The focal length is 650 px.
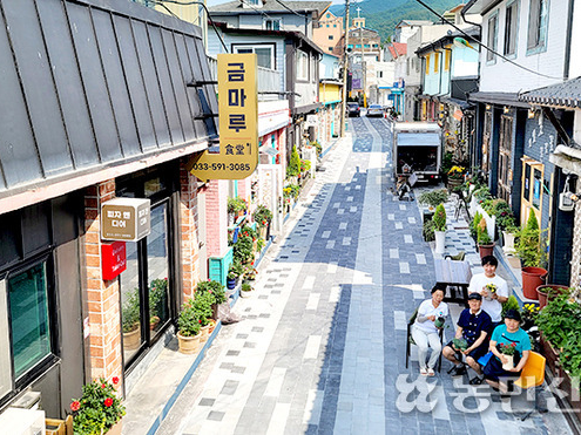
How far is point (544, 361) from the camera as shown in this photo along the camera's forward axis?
858 cm

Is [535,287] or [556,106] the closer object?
[556,106]

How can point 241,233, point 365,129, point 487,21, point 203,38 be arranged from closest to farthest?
point 203,38 < point 241,233 < point 487,21 < point 365,129

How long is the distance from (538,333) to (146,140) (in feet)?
22.5

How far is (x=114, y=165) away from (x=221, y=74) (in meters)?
3.09

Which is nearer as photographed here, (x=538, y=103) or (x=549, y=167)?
(x=538, y=103)

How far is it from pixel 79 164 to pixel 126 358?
12.2ft

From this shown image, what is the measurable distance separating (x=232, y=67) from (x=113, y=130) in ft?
9.17

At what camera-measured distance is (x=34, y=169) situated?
215 inches

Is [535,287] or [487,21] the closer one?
[535,287]

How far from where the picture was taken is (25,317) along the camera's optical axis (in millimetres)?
6461

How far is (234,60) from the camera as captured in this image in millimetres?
9290

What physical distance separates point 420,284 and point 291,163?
528 inches

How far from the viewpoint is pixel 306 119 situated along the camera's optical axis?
1399 inches

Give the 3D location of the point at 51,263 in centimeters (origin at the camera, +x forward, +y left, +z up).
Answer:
(683, 255, -49)

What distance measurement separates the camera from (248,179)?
667 inches

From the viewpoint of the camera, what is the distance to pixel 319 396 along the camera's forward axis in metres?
9.10

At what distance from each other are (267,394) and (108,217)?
11.6 ft

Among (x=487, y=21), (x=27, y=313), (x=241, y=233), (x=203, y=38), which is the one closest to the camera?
(x=27, y=313)

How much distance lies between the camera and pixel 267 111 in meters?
18.6

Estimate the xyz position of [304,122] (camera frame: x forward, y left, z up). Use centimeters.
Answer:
(3465, -75, 510)

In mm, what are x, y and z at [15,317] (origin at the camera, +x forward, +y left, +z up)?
(6304, 2706, -983)

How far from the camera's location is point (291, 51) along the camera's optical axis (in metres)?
26.0
